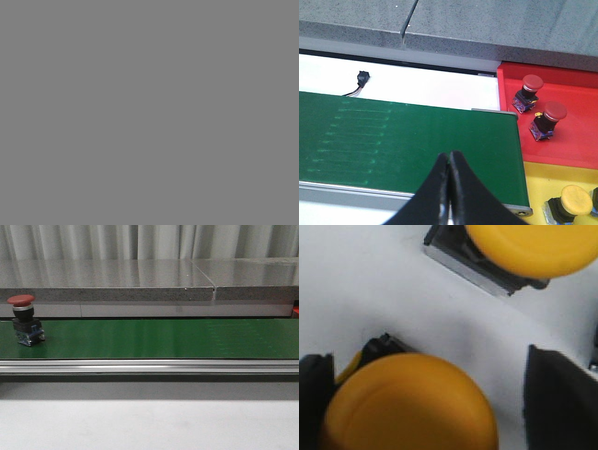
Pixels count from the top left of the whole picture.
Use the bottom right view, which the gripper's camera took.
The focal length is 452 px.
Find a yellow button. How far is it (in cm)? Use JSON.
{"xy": [409, 436], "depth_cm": 9.4}
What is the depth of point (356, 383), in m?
0.097
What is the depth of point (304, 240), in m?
0.171
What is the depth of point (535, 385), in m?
0.105
